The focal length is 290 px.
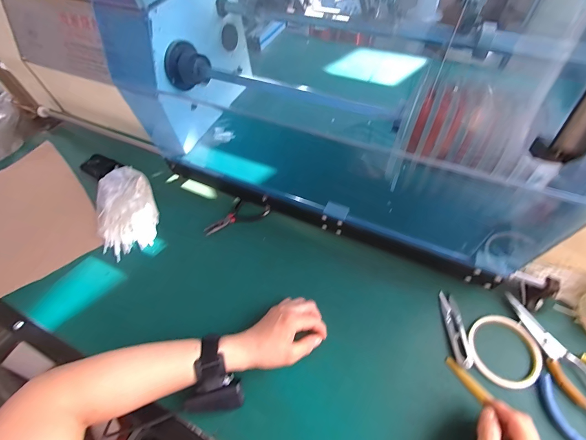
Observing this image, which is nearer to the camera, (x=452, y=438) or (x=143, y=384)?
(x=143, y=384)

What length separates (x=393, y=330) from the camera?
0.444 meters

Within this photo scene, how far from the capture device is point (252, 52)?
862mm

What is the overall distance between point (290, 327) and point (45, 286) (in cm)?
44.5

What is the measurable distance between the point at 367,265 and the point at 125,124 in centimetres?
77.6

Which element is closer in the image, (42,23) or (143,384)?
(143,384)

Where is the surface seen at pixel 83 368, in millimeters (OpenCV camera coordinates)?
(-218, 155, 307)

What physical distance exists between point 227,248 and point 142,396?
259 mm

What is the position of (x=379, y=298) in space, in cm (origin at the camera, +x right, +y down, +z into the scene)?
(13.7, 12.5, 46.6)

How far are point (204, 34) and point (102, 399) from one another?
2.074 feet

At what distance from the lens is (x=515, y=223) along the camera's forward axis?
0.510 metres

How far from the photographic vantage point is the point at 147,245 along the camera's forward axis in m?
0.540

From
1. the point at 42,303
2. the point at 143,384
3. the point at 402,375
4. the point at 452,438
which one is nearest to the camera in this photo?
the point at 143,384

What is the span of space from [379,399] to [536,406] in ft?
0.654

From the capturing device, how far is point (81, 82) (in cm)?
73.0

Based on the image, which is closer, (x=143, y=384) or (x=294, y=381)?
(x=143, y=384)

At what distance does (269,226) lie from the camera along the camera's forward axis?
0.539 m

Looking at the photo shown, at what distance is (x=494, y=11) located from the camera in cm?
177.9

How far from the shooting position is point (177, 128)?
2.051 ft

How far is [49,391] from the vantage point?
0.281 m

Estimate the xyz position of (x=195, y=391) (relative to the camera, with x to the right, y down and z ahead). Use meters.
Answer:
(-0.124, 0.218, 0.373)

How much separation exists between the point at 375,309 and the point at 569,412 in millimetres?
258

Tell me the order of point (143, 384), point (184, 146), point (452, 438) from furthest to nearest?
point (184, 146) → point (452, 438) → point (143, 384)
